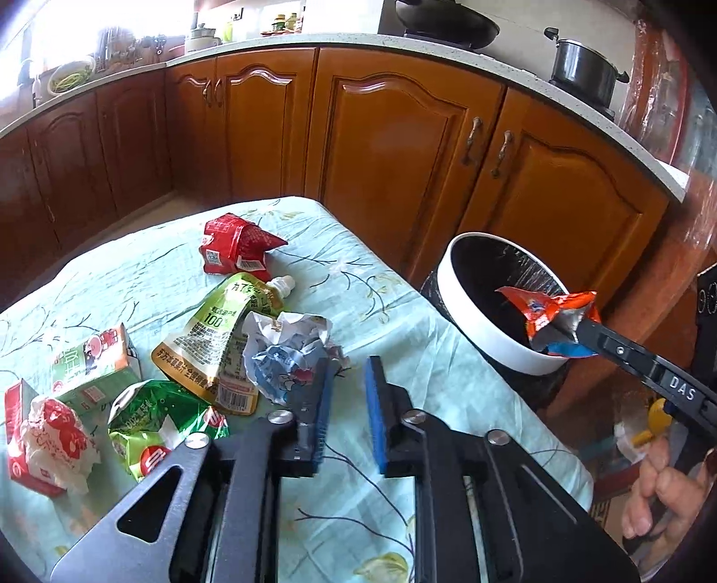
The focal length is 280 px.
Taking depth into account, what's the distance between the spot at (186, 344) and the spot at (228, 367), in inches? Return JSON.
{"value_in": 1.4}
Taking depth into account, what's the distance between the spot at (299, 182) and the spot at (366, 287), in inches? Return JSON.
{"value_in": 24.5}
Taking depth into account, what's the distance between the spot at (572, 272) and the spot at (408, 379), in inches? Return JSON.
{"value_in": 22.4}
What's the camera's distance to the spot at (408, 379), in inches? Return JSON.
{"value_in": 8.1}
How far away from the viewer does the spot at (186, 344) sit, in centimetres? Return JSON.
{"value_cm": 16.6}
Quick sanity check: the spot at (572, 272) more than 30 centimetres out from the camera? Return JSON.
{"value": true}
